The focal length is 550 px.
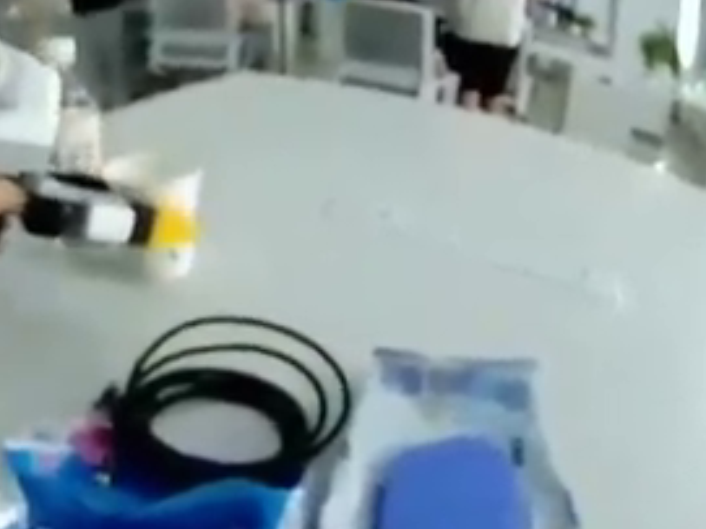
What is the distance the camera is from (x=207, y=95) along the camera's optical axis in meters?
0.943

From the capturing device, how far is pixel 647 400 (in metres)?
0.344

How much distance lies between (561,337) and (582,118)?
2.790m

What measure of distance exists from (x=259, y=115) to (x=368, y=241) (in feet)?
1.380

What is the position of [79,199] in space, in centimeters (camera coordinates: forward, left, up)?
(27.7, 14.8, 3.9)

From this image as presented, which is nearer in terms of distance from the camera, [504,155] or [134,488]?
[134,488]

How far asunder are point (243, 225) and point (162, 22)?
283.8 centimetres

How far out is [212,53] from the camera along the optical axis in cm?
284.3

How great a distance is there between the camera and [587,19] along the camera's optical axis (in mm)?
4553

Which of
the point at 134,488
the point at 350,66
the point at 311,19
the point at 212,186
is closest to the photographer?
the point at 134,488

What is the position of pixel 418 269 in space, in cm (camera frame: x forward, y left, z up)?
(45.0, -5.3, -0.3)

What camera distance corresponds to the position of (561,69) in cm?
275.0

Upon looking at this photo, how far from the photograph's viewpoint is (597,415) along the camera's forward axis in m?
0.325

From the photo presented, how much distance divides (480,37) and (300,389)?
244.6 centimetres

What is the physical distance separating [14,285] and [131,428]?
7.92 inches

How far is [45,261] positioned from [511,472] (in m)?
0.373

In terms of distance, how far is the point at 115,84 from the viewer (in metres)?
3.195

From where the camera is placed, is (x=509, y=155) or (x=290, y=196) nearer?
(x=290, y=196)

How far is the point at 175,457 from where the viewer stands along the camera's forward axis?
0.232 m

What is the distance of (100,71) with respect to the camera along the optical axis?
10.448 ft

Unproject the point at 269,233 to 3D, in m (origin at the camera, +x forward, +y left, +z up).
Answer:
(0.474, 0.071, 0.027)

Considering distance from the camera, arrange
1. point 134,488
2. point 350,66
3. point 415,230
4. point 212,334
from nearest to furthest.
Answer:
point 134,488 < point 212,334 < point 415,230 < point 350,66

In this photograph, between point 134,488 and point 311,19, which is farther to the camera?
point 311,19
